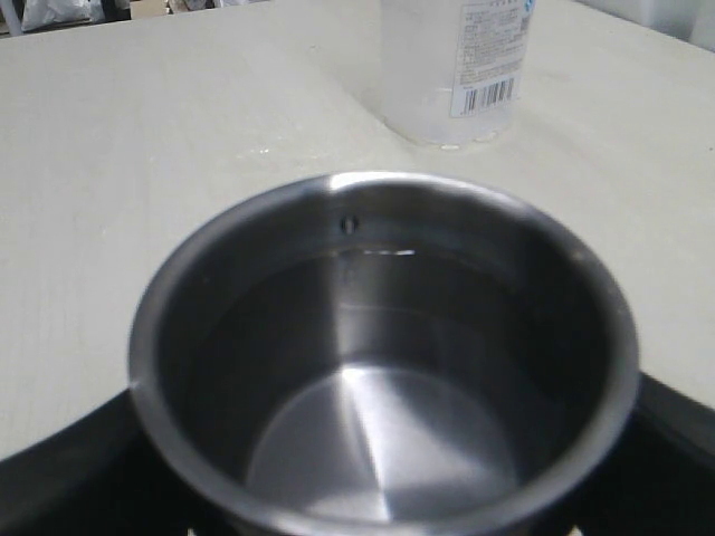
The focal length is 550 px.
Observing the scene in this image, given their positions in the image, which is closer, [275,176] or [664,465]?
[664,465]

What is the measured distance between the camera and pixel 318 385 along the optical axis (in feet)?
0.421

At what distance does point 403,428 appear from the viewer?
0.123 metres

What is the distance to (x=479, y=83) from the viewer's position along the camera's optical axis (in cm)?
30.1

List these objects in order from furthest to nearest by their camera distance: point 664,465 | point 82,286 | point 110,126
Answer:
1. point 110,126
2. point 82,286
3. point 664,465

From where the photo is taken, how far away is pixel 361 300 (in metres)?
0.127

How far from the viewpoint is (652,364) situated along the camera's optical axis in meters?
0.206

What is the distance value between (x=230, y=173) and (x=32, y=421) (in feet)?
0.541

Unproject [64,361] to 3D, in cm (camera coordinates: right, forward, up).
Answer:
(-11.5, 21.9, -4.7)

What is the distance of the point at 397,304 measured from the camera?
0.127 m

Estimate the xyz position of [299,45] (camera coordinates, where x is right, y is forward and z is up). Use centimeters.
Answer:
(-4.8, 46.6, 16.6)

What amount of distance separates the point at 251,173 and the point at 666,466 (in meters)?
0.275

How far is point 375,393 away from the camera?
12.7 cm

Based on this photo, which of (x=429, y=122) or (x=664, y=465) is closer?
(x=664, y=465)

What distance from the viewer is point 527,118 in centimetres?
35.5

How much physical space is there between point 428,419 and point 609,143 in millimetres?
266
